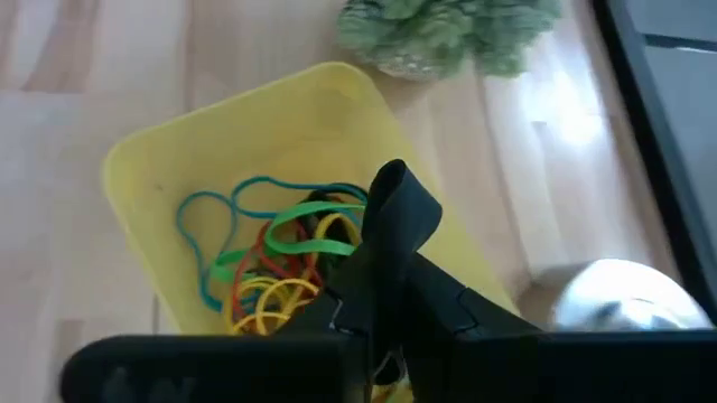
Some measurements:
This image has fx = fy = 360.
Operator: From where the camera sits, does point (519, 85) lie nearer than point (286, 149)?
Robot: no
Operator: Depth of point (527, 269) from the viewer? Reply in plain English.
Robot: I'd say 248 mm.
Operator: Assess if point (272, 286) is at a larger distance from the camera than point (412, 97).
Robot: no
